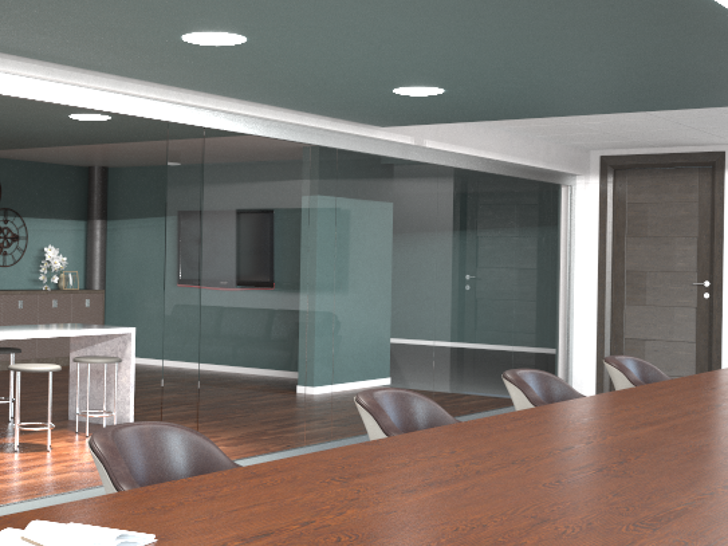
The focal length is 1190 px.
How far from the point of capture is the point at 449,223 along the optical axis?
27.9 ft

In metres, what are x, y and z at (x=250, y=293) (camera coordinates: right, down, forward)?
(-0.63, 0.11, 6.55)

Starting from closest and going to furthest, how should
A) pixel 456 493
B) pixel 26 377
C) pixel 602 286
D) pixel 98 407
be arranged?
pixel 456 493 → pixel 98 407 → pixel 602 286 → pixel 26 377

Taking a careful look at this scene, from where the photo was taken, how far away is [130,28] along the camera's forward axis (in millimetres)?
4343

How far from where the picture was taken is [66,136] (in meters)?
8.21

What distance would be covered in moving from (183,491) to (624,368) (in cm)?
359

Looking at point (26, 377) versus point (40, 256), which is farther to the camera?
point (40, 256)

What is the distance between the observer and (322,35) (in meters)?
4.46

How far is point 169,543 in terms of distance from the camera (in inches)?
77.4

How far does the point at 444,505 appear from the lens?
2.38m

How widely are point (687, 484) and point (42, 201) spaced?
1110cm

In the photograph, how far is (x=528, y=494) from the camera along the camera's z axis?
8.29 feet

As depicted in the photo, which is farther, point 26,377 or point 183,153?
point 26,377

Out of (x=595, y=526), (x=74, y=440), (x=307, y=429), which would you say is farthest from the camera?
(x=74, y=440)

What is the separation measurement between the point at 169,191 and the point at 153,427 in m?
3.10

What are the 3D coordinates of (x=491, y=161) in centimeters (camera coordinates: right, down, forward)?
(95, -83, 900)

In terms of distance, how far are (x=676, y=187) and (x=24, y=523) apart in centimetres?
871

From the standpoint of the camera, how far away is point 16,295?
39.6 feet

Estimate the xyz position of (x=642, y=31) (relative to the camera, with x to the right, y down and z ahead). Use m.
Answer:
(1.00, -0.87, 4.36)

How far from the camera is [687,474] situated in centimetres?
285

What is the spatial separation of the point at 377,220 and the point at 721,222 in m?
3.54

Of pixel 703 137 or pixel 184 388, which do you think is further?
pixel 703 137

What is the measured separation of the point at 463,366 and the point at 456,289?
1.90 ft
